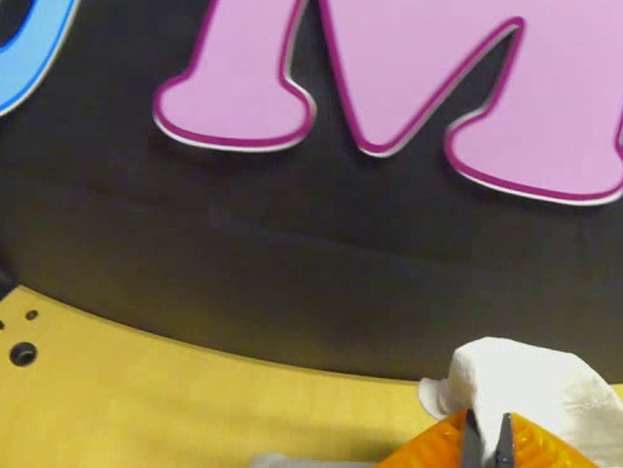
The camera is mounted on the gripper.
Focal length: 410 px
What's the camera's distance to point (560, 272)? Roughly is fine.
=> about 309mm
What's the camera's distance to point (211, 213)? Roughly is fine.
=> about 338mm
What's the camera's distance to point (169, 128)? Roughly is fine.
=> about 290mm
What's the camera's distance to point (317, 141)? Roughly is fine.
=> about 281mm
